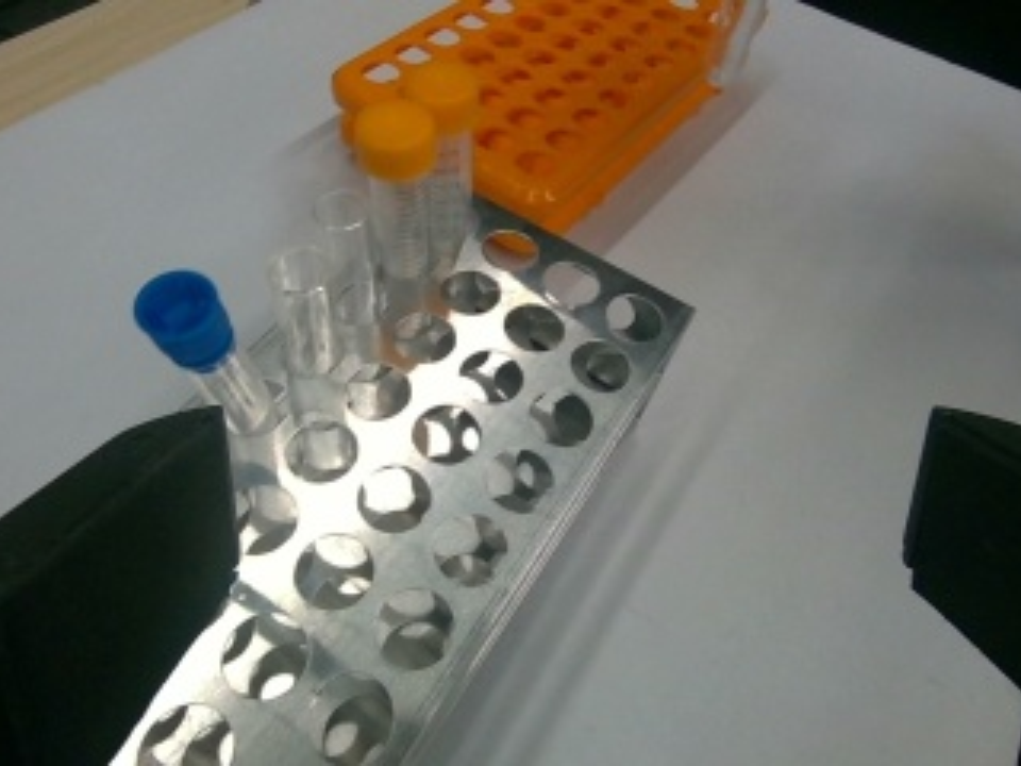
gripper opening for the blue cap (cm):
1.4
measured depth of the blue cap (cm):
13.8
the blue cap tip-to-tip length (cm):
2.1
